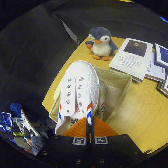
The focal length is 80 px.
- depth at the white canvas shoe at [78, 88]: 136 mm
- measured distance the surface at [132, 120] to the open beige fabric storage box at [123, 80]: 231 mm
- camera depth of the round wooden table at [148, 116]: 230 mm
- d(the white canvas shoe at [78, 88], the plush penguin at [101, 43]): 292 mm
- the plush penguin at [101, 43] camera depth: 301 mm
